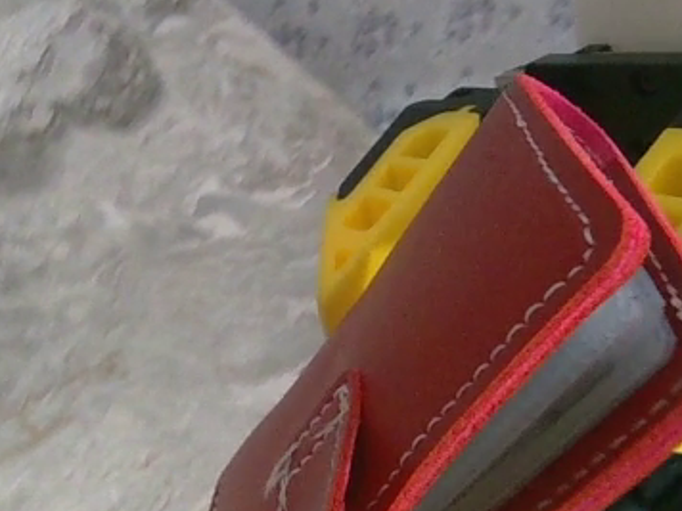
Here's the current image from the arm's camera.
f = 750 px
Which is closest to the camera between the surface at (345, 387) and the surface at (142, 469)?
The surface at (345, 387).

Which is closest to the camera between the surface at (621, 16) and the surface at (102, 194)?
The surface at (621, 16).

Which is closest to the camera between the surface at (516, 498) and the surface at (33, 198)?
The surface at (516, 498).

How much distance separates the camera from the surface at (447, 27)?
65.7 cm.

